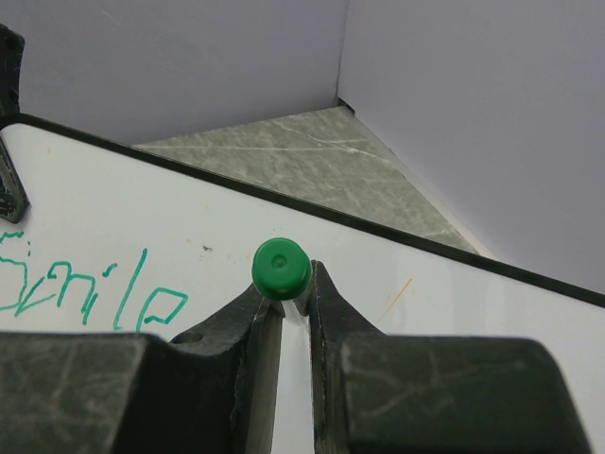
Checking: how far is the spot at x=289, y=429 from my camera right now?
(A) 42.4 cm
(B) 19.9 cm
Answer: B
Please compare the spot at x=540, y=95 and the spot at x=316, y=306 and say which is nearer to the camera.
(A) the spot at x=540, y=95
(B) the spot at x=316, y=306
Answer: B
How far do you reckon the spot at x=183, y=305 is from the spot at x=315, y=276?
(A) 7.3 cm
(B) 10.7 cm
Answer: B
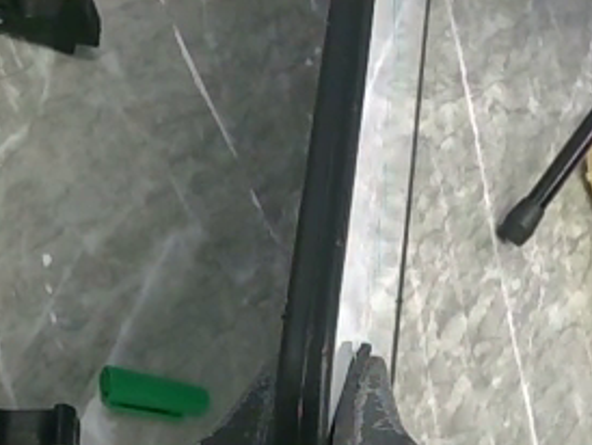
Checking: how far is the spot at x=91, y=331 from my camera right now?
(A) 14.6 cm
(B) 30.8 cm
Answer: B
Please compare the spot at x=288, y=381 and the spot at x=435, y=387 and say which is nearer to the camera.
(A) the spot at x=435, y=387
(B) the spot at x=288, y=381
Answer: B
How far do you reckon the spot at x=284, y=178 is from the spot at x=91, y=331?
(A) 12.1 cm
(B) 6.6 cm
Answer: A
